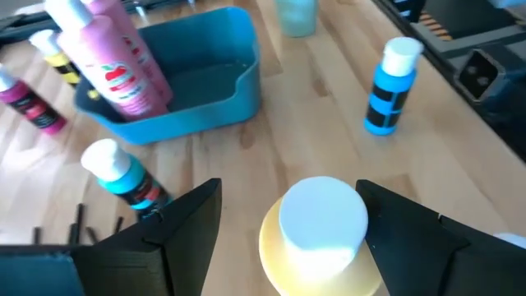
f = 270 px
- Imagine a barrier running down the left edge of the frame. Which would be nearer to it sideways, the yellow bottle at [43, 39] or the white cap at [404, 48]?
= the yellow bottle
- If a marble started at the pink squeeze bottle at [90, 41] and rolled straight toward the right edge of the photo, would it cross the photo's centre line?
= yes
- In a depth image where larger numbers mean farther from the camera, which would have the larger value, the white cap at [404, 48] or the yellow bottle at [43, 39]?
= the yellow bottle
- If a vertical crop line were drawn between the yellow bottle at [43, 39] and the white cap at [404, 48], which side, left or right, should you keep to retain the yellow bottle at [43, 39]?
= left
